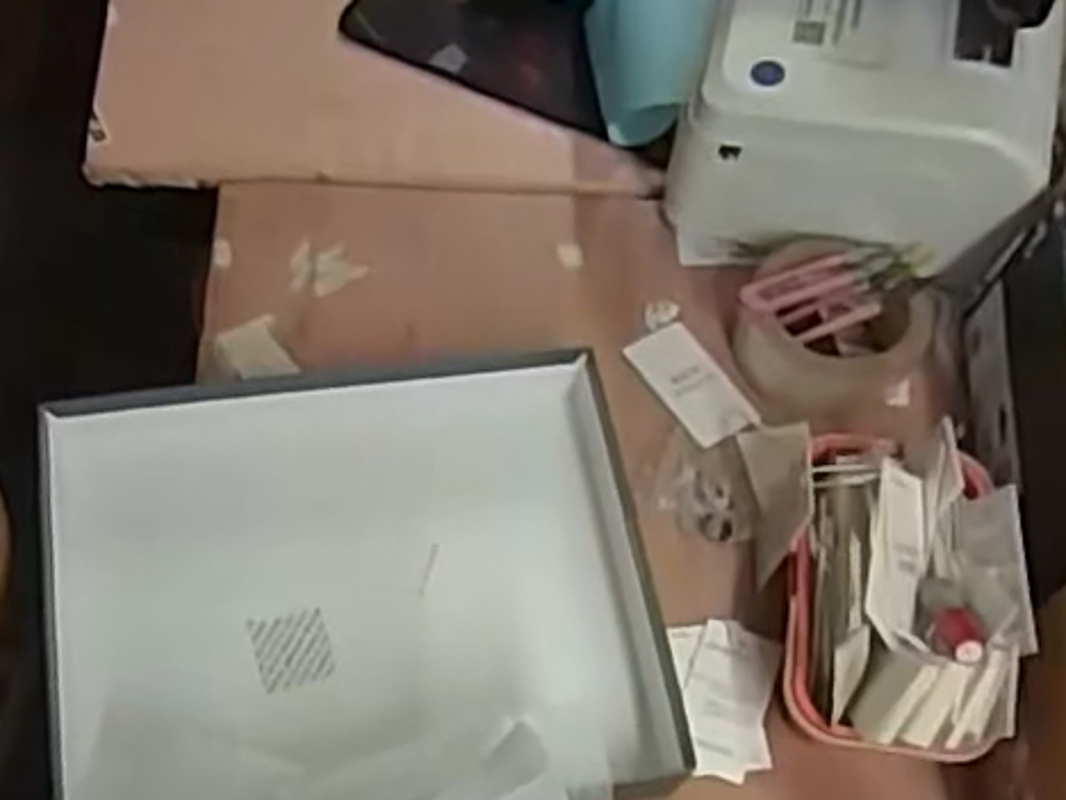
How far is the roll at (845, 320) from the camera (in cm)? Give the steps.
Edge pixels: (730, 333), (934, 333)
Physical size ≈ 11.7 cm
Size in pixels = 934 - 730 = 204 px
Focal length ≈ 1280 px
Distance from the camera = focal length × physical size / size in pixels = 1280 × 11.7 / 204 = 73.4 cm
